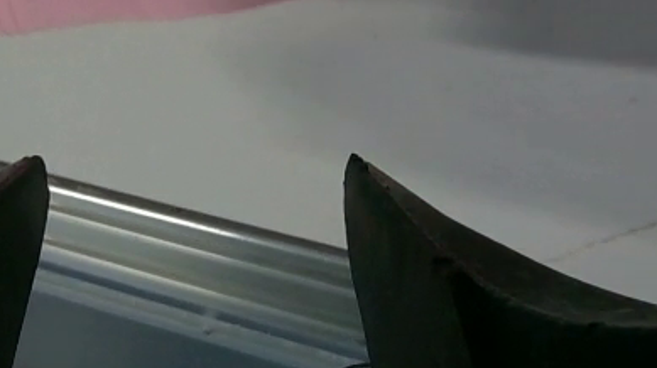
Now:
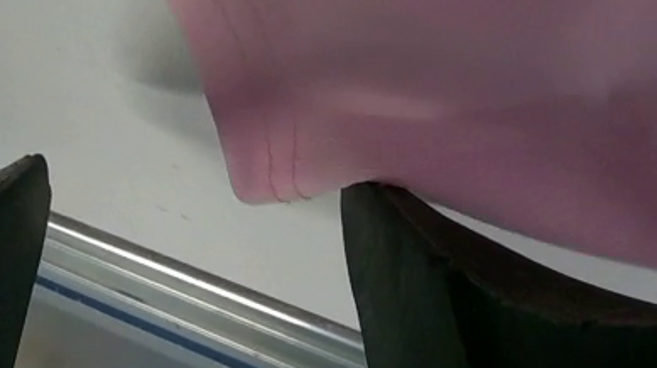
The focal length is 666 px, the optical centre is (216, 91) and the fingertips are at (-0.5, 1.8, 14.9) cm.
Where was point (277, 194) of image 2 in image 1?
[2, 26]
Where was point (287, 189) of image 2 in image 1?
[8, 20]
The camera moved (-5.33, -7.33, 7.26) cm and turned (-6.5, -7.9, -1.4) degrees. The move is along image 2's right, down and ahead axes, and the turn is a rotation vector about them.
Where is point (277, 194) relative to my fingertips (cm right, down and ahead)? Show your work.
In image 1: (2, 26)
Lens distortion: small
With the camera's turn undone = (2, 26) rotated by (6.5, 7.9, 1.4) degrees = (99, -52)
Shift in y = -52 − 194 = -246 px
Pixels from centre = -52 − 91 = -143 px
Depth = (focal length × move down − pixels from centre × move ahead) / shift = (666 × (-7.33) − (-143) × 7.26) / (-246) = (-4881.78 − (-1038.18)) / (-246) = -3843.6 / (-246) = 15.6 cm
Right of the camera = (x − centre x) × depth / focal length = (277 − 216) × 15.6 / 666 = 1.4 cm
Down from the camera = (y − centre y) × depth / focal length = (194 − 91) × 15.6 / 666 = 2.4 cm
From the fingertips = (right, down, depth) − fingertips = (1.4, 2.4, 15.6) − (-0.5, 1.8, 14.9) = (1.9, 0.6, 0.7) cm
Would the fingertips close on that exact spot? yes
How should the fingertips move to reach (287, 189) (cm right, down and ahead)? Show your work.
In image 1: (8, 20)
Lens distortion: small
With the camera's turn undone = (8, 20) rotated by (6.5, 7.9, 1.4) degrees = (105, -58)
Shift in y = -58 − 189 = -247 px
Pixels from centre = -58 − 91 = -149 px
Depth = (focal length × move down − pixels from centre × move ahead) / shift = (666 × (-7.33) − (-149) × 7.26) / (-247) = (-4881.78 − (-1081.74)) / (-247) = -3800.04 / (-247) = 15.4 cm
Right of the camera = (x − centre x) × depth / focal length = (287 − 216) × 15.4 / 666 = 1.6 cm
Down from the camera = (y − centre y) × depth / focal length = (189 − 91) × 15.4 / 666 = 2.3 cm
From the fingertips = (right, down, depth) − fingertips = (1.6, 2.3, 15.4) − (-0.5, 1.8, 14.9) = (2.1, 0.5, 0.5) cm
Would the fingertips close on that exact spot? maybe
